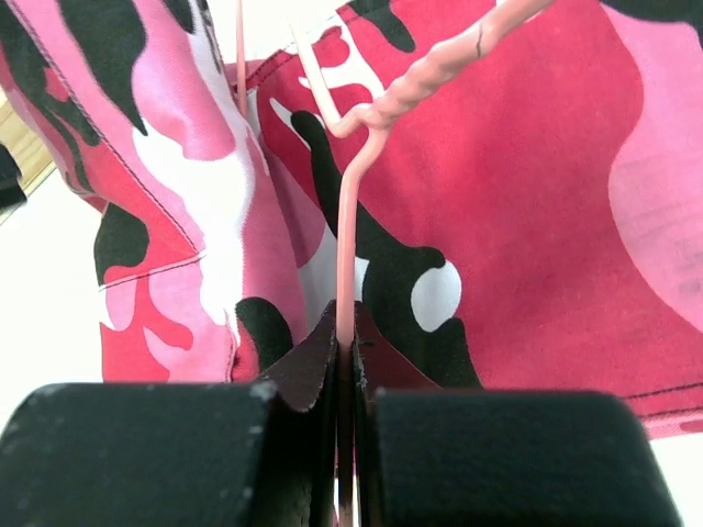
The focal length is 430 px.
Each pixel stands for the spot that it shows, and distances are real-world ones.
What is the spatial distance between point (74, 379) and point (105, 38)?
233 millimetres

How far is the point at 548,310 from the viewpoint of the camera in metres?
0.14

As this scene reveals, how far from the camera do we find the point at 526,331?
0.15 metres

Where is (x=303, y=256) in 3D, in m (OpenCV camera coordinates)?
(-0.022, -0.003, 0.194)

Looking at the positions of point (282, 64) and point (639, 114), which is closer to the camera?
point (639, 114)

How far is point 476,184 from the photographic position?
16.0 centimetres

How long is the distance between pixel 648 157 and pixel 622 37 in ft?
0.14

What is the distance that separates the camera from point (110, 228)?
19.9 centimetres

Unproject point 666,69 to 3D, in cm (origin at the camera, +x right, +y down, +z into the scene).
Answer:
(9.8, -6.0, 13.3)

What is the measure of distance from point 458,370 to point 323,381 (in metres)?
0.09

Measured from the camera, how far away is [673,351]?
5.22 inches

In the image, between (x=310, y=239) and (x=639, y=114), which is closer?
(x=639, y=114)

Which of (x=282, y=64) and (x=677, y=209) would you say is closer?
(x=677, y=209)

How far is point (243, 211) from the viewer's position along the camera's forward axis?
132 millimetres

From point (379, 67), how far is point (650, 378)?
14.9 centimetres

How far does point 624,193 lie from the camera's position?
13.5 cm

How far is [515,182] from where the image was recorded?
0.15 meters
